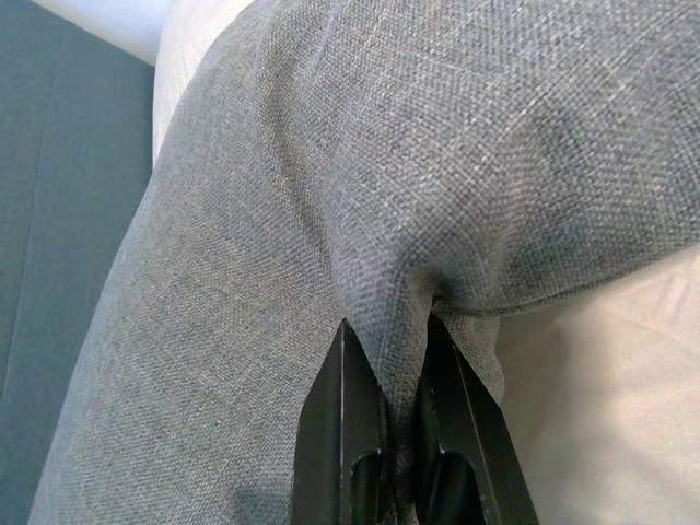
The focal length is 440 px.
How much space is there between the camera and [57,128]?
52.4 centimetres

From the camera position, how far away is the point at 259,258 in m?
0.119

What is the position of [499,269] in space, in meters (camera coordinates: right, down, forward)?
(0.026, 0.002, 0.076)

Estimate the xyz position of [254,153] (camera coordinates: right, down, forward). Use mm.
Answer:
(-26, -29, 124)

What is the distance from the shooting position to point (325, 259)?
108 millimetres

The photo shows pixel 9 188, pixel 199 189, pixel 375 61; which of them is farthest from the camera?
pixel 9 188

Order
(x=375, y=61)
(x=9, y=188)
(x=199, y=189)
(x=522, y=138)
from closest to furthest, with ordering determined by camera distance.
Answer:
(x=522, y=138) < (x=375, y=61) < (x=199, y=189) < (x=9, y=188)

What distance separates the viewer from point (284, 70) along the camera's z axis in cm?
12.0

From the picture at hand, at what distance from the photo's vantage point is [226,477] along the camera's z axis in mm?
106

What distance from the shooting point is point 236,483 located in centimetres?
10.5

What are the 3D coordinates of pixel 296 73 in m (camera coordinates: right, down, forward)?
(-0.014, -0.048, 0.115)

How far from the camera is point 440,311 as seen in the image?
83mm

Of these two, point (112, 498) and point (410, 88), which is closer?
point (410, 88)

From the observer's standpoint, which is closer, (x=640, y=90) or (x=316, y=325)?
(x=640, y=90)

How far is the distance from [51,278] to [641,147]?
48.9 cm

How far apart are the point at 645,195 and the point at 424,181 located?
0.034 meters

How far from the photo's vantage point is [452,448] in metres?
0.065

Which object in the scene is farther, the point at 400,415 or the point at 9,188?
the point at 9,188

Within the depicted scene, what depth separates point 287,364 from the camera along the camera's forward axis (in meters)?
0.107

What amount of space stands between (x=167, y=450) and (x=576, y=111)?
4.68 inches

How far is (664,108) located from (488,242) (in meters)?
0.033

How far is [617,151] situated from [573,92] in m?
0.011
